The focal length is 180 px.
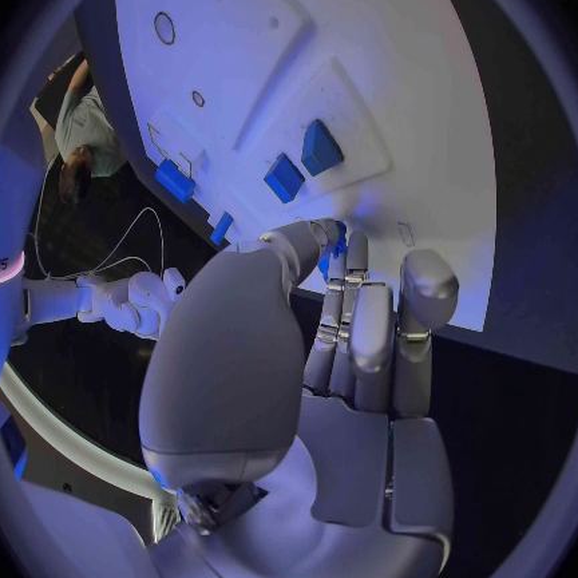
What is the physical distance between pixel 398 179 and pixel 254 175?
121 mm

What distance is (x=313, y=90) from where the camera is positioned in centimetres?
6.7

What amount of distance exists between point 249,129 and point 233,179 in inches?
3.24

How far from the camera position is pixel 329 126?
78 millimetres

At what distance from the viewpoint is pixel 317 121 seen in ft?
0.259

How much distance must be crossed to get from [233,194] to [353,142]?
0.569 feet

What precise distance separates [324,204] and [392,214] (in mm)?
55

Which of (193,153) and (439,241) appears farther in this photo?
(193,153)

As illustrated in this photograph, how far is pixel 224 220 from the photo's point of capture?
234 millimetres

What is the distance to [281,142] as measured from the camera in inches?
4.09

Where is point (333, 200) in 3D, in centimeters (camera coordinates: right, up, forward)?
(3.4, 5.4, 13.0)

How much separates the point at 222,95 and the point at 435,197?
0.139m

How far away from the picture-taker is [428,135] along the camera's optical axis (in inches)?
2.21

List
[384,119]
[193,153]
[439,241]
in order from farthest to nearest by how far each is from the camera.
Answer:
[193,153] → [439,241] → [384,119]

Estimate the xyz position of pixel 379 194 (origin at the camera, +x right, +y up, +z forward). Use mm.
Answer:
(58, 48, 102)

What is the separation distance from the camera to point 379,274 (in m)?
0.173

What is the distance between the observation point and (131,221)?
53.9cm

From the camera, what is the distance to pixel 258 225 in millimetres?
242

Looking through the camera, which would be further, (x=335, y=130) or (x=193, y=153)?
(x=193, y=153)

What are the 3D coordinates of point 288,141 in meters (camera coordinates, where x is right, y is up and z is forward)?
(-0.001, 0.074, 0.100)

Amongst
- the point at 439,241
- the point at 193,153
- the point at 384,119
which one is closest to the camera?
the point at 384,119

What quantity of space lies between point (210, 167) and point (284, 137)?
0.434 feet
